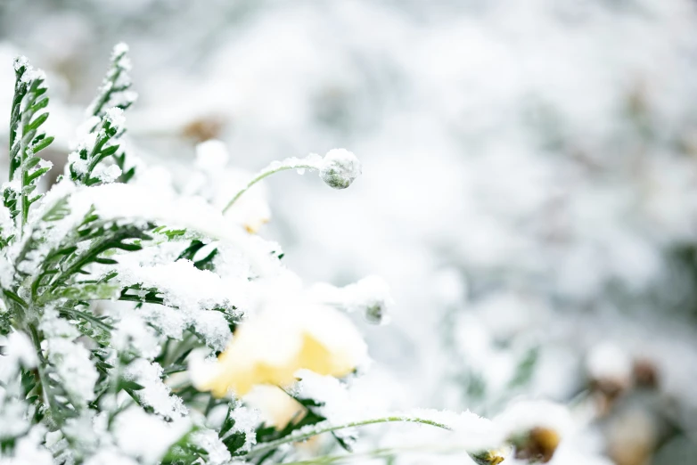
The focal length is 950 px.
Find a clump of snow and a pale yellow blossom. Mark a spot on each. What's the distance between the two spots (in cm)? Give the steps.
Clump of snow: at (358, 297), depth ≈ 37.6 cm
Pale yellow blossom: at (284, 349), depth ≈ 30.5 cm
Offset across the image ≈ 2.7 cm
Depth offset = 37.6 - 30.5 = 7.1 cm
Total distance = sqrt(offset across the image^2 + depth offset^2) = sqrt(2.7^2 + 7.1^2) = 7.6 cm
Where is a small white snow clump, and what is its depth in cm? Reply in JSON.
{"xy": [340, 168], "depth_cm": 37.9}
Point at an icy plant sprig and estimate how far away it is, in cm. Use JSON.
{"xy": [25, 144], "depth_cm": 36.5}
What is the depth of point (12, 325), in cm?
36.8
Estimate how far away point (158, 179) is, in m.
0.440
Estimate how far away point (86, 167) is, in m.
0.370
